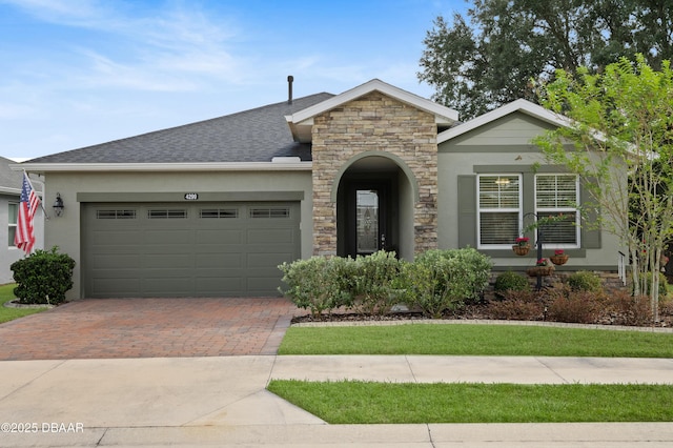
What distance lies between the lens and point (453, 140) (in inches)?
496

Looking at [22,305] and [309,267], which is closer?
[309,267]

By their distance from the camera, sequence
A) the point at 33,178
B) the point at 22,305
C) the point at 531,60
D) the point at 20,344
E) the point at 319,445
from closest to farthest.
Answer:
the point at 319,445 < the point at 20,344 < the point at 22,305 < the point at 33,178 < the point at 531,60

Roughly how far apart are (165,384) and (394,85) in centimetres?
822

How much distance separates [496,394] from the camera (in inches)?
211

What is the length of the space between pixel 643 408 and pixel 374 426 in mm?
2408

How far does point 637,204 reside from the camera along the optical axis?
1115 centimetres

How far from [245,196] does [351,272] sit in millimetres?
4347

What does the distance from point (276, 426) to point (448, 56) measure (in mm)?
25055

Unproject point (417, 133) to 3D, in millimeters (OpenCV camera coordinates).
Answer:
(1769, -1974, 12219)

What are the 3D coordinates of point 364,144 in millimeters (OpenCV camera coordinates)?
(605, -1724, 12227)

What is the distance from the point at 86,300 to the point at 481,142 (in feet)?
31.9

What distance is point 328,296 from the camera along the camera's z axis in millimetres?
9828

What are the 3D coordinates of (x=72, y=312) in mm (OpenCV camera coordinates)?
(-5237, 1760, 11148)

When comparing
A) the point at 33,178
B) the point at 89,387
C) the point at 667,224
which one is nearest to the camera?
the point at 89,387

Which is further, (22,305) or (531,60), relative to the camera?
(531,60)

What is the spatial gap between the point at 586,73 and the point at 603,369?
6.09 meters

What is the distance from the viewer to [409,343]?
301 inches

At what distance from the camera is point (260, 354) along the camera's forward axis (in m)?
7.17

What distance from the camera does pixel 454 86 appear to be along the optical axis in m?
27.5

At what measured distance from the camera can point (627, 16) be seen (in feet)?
72.2

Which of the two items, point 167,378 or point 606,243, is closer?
point 167,378

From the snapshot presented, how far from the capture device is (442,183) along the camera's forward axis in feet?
41.0
